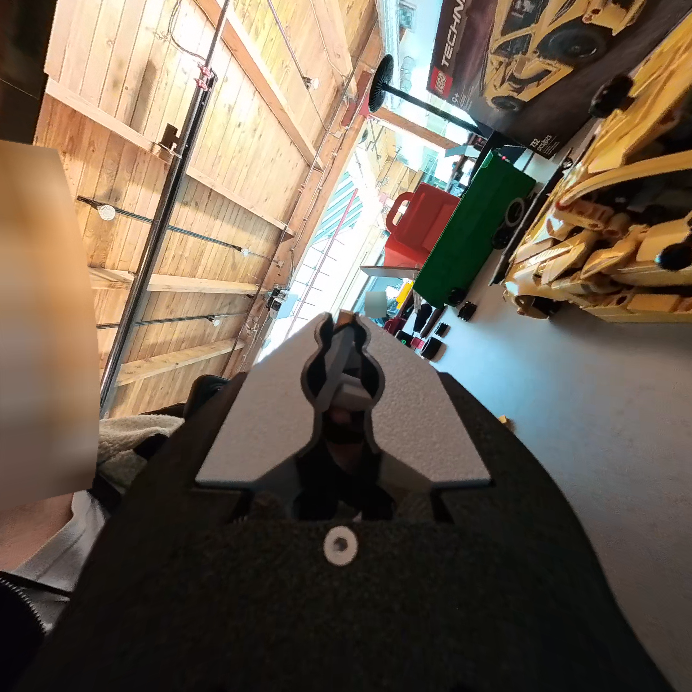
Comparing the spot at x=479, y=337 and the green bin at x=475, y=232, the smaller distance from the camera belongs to the spot at x=479, y=337.
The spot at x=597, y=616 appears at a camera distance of 1.8 inches.
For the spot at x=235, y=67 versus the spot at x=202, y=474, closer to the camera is the spot at x=202, y=474.
